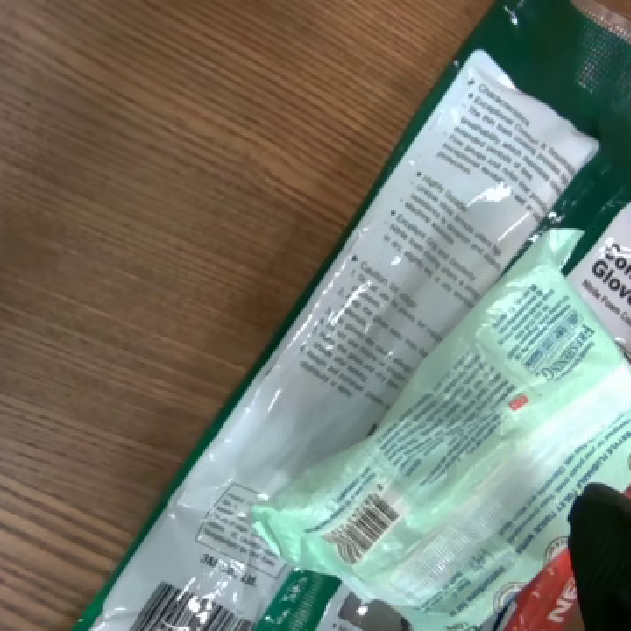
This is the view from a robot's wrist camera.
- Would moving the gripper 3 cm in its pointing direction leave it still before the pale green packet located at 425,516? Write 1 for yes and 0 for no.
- 1
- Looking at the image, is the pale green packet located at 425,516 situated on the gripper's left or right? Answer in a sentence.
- The pale green packet located at 425,516 is positioned to the gripper's right.
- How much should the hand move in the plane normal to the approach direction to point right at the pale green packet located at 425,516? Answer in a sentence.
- To center the pale green packet located at 425,516 on the tool axis, the gripper moves 4.2 cm to the right and 5.1 cm down.
